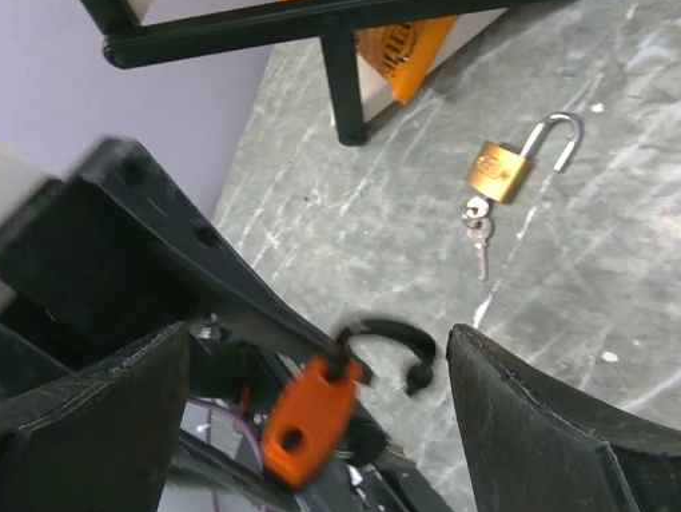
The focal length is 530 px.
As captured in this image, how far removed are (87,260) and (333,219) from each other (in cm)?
33.5

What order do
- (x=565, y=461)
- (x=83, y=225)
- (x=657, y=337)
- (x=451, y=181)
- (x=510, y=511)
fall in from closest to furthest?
(x=565, y=461), (x=510, y=511), (x=83, y=225), (x=657, y=337), (x=451, y=181)

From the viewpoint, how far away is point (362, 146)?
491 millimetres

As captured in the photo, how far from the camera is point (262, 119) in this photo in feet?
2.283

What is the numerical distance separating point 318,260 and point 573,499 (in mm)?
446

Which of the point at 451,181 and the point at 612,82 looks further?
the point at 451,181

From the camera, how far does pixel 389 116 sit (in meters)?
0.467

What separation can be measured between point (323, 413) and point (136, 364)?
77 millimetres

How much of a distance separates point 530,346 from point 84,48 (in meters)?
0.614

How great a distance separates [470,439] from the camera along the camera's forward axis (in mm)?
123

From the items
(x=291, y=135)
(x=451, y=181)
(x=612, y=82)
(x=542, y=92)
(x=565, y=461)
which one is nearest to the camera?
(x=565, y=461)

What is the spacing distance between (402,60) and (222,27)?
0.131m

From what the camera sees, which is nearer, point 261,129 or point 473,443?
point 473,443

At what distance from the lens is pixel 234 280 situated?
189 mm

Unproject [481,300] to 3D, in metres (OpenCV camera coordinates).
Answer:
(0.092, 0.029, 0.342)

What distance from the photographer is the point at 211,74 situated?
71.9 cm

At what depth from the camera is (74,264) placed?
178mm

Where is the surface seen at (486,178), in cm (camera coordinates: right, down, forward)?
(9.7, -5.1, 34.9)

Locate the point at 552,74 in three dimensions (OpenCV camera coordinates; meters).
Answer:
(0.135, -0.116, 0.336)

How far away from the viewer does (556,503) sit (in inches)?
2.93

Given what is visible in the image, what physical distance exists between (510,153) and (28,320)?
281 mm

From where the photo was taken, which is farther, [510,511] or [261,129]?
[261,129]

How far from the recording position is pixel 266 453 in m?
0.163
